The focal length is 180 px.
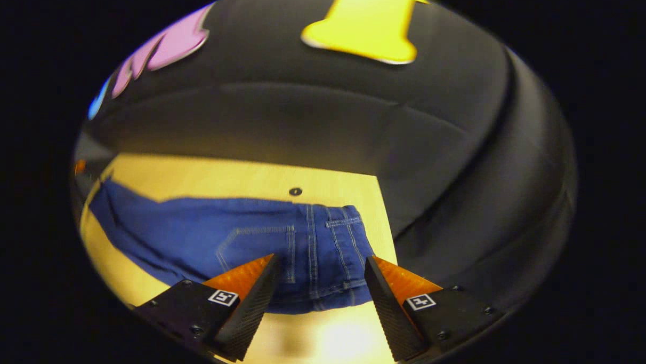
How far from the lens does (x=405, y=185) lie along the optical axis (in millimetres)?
430

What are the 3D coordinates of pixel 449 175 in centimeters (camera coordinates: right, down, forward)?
(35.9, -2.4, 38.9)

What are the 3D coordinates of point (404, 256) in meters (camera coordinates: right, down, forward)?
(0.337, 0.344, 0.585)

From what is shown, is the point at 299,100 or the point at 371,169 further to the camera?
the point at 371,169

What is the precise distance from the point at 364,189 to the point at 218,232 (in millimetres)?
322

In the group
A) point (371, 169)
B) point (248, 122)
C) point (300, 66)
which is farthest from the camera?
point (371, 169)

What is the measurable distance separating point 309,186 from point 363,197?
0.404ft

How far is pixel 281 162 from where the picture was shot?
0.370 metres

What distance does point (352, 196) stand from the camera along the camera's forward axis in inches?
14.68

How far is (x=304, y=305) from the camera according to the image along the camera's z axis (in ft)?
0.530

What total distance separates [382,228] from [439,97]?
31.0 cm

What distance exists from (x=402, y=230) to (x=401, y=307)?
2.099 feet

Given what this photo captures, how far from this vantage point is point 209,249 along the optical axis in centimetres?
19.9

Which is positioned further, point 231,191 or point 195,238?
point 231,191

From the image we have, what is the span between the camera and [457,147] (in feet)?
1.014

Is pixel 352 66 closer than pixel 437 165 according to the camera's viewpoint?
Yes

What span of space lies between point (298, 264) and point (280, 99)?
27.7 centimetres

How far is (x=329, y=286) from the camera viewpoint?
0.180 meters

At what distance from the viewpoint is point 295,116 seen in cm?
26.2

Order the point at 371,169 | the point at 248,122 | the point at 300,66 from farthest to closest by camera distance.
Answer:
1. the point at 371,169
2. the point at 248,122
3. the point at 300,66

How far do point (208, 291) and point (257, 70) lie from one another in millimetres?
284

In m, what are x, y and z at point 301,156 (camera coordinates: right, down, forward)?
(-0.044, -0.060, 0.352)

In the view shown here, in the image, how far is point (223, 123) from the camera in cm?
25.9
